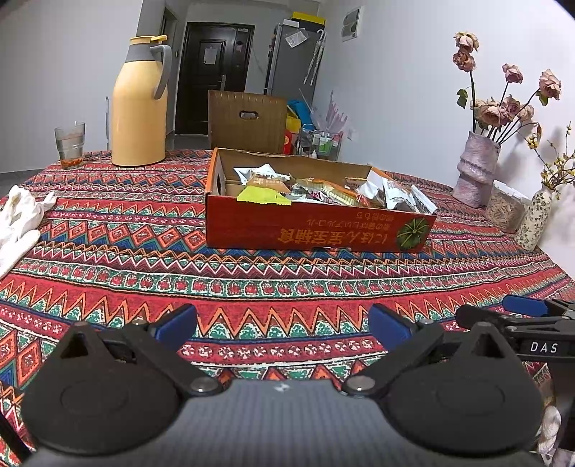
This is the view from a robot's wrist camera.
So which is further, the yellow thermos jug at <140, 104> or the wooden chair at <248, 122>? Use a full sentence.
Of the yellow thermos jug at <140, 104> and the wooden chair at <248, 122>, the more distant from the viewpoint is the wooden chair.
Can you tell me which is farther away, point <311, 13> or the shallow red cardboard box at <316, 232>? Use a full sentence.
Measured from the camera, the farther of point <311, 13> and the shallow red cardboard box at <316, 232> is point <311, 13>.
Tell me if point <178, 191> is nearer to the camera than 0.3 m. Yes or no?
no
Work out how far point <307, 98> is from the camera's viewpoint. Tell me briefly.
Along the camera's viewing axis, point <307, 98> is 2.859 m out.
Work out which of point <225, 89> and point <406, 180> is closer to the camera. Use a full sentence.
In the comparison between point <225, 89> and point <406, 180>, the closer to the camera is point <406, 180>.
In this image, which is closer: point <225, 67> or point <454, 52>? Use a full sentence.
Of point <225, 67> and point <454, 52>, the one in front from the camera's view is point <454, 52>.
Straight-line distance, the wooden chair at <248, 122> to the yellow thermos jug at <140, 104>? Use a full sentence.
The segment joining the wooden chair at <248, 122> and the yellow thermos jug at <140, 104> has a length of 0.757 m.
